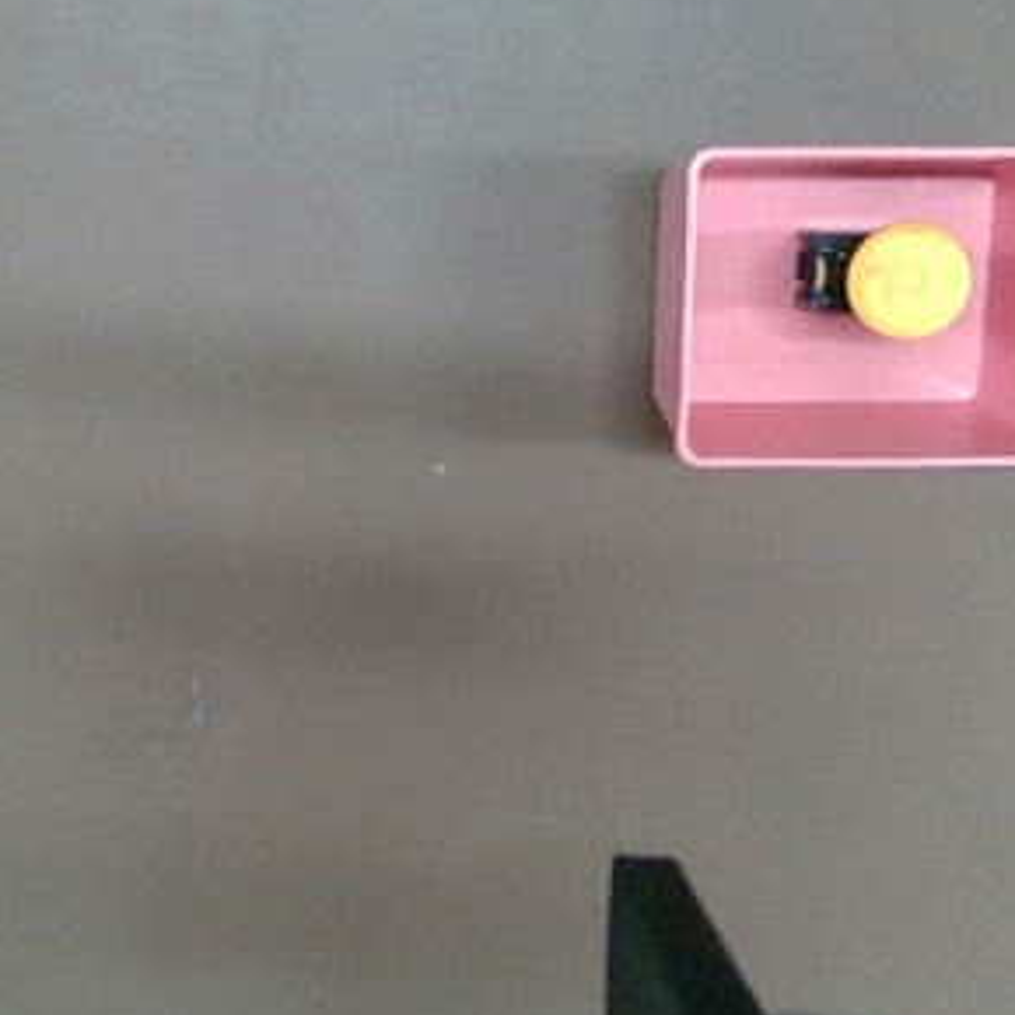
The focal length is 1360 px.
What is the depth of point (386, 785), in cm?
56.7
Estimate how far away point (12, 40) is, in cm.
51.2
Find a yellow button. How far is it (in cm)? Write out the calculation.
Location: (908, 271)
Edges: (848, 280), (971, 280)
Apparent span = 971 - 848 = 123 px
Real span ≈ 4.0 cm
Depth = focal length × real span / apparent span = 1360 × 4.0 / 123 = 44.2 cm
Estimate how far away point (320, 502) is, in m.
0.55
